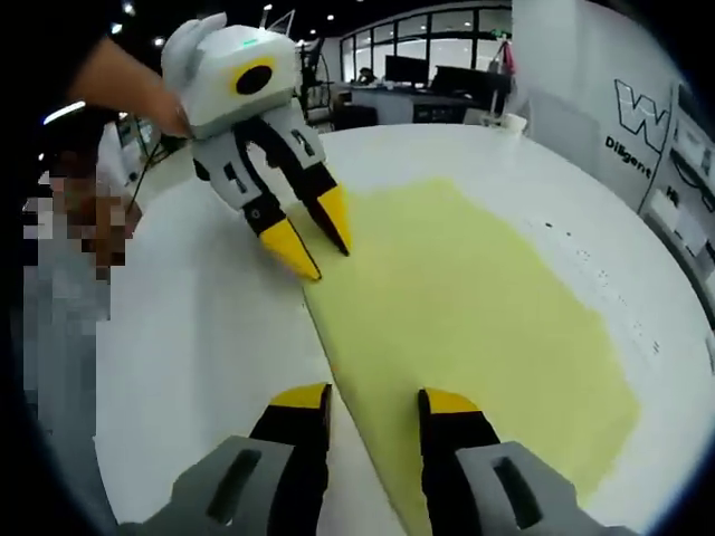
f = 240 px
[request] In this photo, does the point at (192, 348) lie less than 20 cm from the point the shot was taken from? Write 1 for yes and 0 for no.
[reply] 1
[request] Camera-to-point at (470, 194) range in cm?
[reply] About 27.0 cm
[request] Determine the distance from the point at (239, 296) to the point at (192, 348). [cm]
[reply] About 5.9 cm
